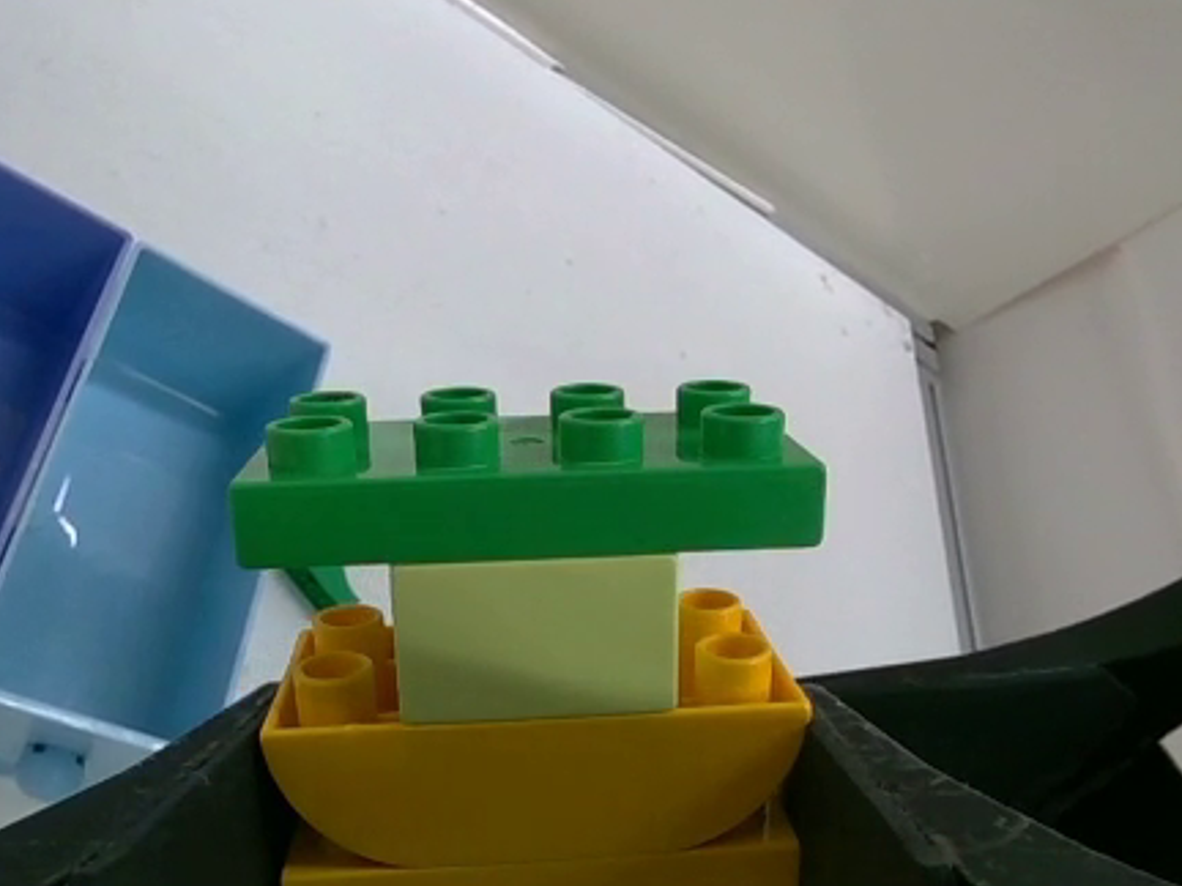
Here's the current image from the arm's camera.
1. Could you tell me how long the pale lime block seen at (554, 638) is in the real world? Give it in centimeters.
3.1 centimeters.
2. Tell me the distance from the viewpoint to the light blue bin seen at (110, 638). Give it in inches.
14.8 inches.
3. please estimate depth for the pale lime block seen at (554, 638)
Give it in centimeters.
11.9 centimeters.
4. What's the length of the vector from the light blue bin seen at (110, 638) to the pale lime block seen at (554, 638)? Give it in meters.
0.305 meters.
